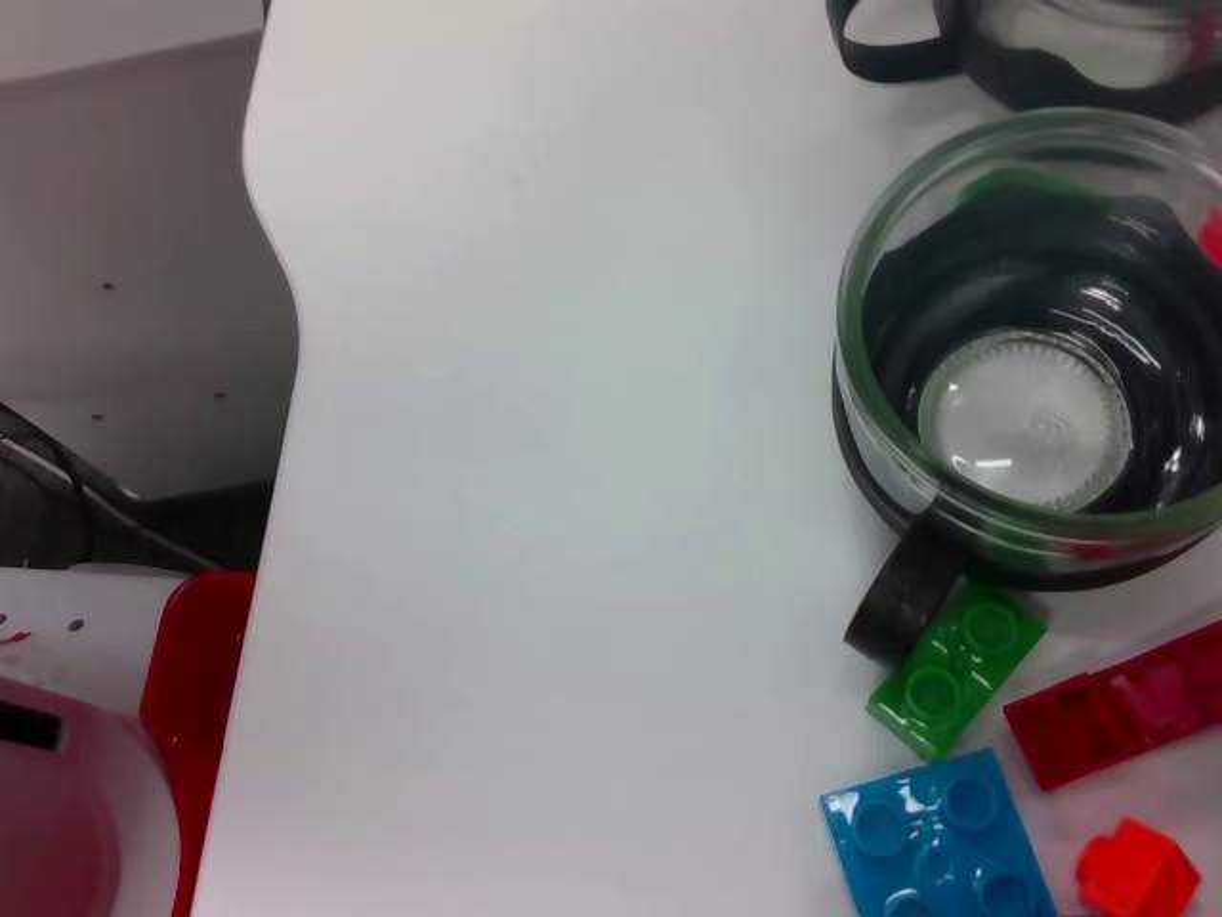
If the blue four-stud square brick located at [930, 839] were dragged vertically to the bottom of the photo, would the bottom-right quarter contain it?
Yes
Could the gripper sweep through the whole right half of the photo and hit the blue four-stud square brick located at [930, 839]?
Yes
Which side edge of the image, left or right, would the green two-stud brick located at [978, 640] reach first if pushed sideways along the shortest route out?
Right
